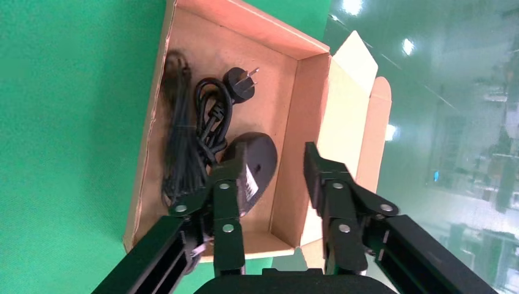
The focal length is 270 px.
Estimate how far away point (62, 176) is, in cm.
20.7
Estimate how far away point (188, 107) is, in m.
0.24
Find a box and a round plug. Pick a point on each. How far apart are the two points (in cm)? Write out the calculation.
Box: pixel (224, 33), depth ≈ 26.5 cm
Round plug: pixel (238, 82), depth ≈ 26.0 cm
Difference across the image ≈ 5.2 cm
Depth difference = 26.5 − 26.0 = 0.5 cm
Total distance = √(difference across the image² + depth difference²) = √(5.2² + 0.5²) = 5.2 cm
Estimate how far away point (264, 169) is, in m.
0.27
